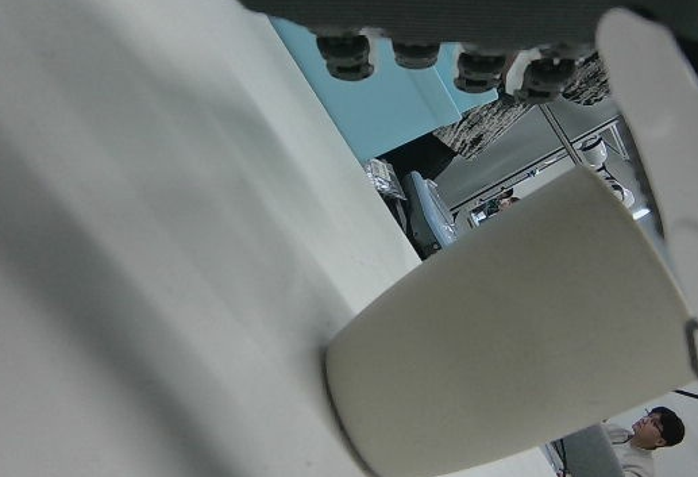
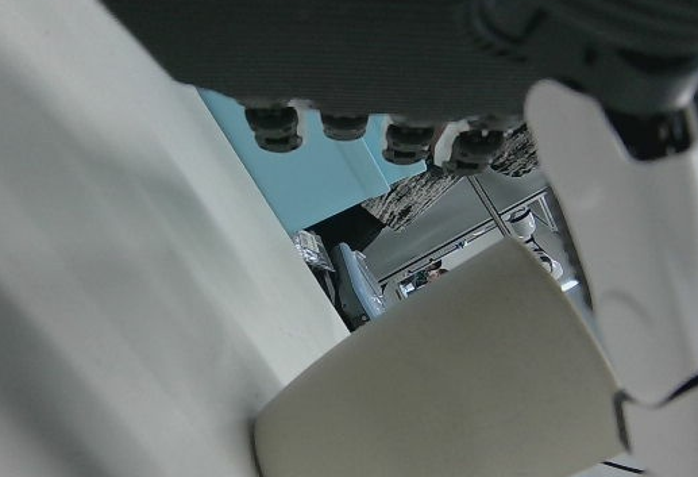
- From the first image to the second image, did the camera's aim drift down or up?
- up
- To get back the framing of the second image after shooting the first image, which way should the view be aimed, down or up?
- up
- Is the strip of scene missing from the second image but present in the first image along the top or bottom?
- bottom
